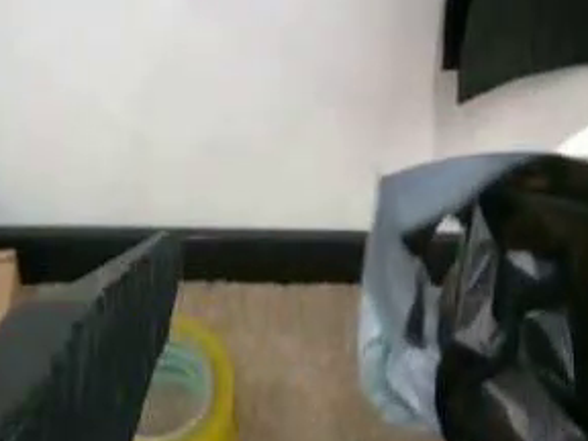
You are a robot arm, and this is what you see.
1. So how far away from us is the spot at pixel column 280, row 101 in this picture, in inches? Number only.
23.6
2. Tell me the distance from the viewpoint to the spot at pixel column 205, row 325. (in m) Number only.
0.664
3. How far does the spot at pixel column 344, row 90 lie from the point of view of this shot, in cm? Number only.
59.8
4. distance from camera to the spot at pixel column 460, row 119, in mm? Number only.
617
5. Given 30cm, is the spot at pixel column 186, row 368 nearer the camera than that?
no
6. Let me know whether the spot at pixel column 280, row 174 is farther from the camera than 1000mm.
no
